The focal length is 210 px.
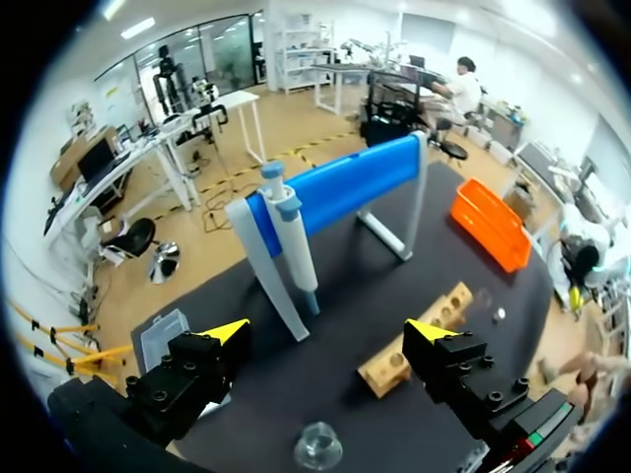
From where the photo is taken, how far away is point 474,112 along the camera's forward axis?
62.53 inches

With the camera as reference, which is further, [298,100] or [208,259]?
[298,100]

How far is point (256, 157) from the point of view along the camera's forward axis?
1.90m

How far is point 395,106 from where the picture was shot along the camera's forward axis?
54.83 inches

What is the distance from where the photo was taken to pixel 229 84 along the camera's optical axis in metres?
3.53

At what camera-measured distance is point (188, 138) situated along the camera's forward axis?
82.67 inches

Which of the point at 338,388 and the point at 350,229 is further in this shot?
the point at 350,229

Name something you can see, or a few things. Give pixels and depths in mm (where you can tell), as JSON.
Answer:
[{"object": "blue stand", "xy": [340, 188], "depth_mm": 225}, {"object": "orange bin", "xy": [490, 222], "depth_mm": 421}, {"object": "tip box", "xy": [163, 336], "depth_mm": 314}, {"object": "beaker", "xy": [317, 446]}]

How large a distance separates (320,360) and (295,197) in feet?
0.98

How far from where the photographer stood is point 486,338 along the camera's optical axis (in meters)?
0.34

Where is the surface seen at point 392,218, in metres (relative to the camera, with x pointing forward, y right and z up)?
(0.524, 0.174, 0.074)

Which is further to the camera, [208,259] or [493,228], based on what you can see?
[208,259]

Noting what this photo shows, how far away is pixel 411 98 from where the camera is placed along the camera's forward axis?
54.17 inches

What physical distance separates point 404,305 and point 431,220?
267 millimetres

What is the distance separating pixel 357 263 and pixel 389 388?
26.8 centimetres

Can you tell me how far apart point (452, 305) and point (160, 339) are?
0.58m

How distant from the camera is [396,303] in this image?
401mm

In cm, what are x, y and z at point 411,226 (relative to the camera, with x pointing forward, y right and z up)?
(38.7, 16.8, 4.0)
